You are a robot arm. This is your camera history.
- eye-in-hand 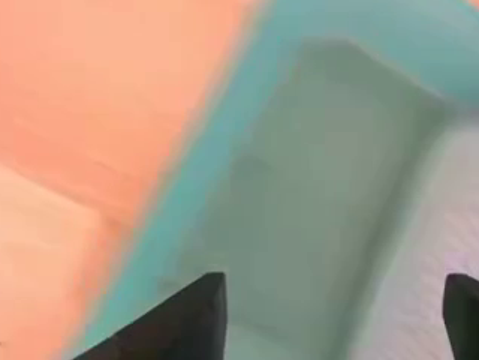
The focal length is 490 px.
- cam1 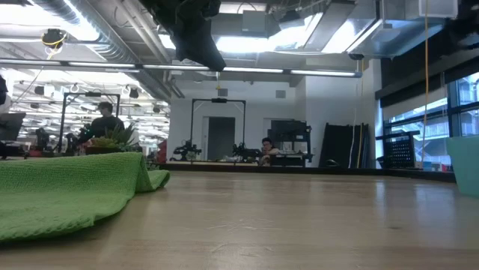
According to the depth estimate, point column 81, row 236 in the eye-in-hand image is 19.8 centimetres from the camera.
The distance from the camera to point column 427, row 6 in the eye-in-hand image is 17.4 centimetres.
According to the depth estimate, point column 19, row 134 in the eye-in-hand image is 19.7 centimetres from the camera.
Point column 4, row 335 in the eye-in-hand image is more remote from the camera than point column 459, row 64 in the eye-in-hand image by 3.3 centimetres.
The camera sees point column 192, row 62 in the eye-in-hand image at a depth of 18.6 centimetres.
